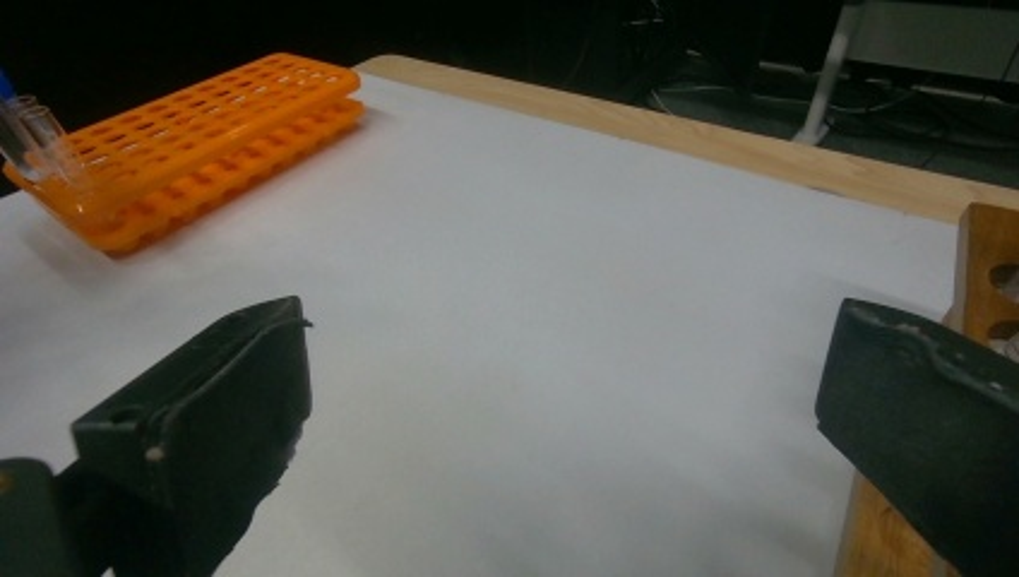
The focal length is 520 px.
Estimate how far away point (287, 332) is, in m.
0.079
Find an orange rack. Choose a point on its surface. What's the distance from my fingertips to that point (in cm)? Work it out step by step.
Where the fingertips would meet: at (549, 318), depth: about 11.2 cm
Orange rack: at (171, 159), depth: about 36.2 cm
Ahead = object depth - fingertip depth = 36.2 - 11.2 = 25.0 cm
Right of the fingertips: about -24.4 cm
Down from the fingertips: about -9.6 cm
Distance = sqrt(ahead^2 + right^2 + down^2) = sqrt(25.0^2 + (-24.4)^2 + (-9.6)^2) = 36.2 cm
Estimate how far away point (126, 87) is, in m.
0.845
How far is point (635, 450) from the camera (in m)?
0.225
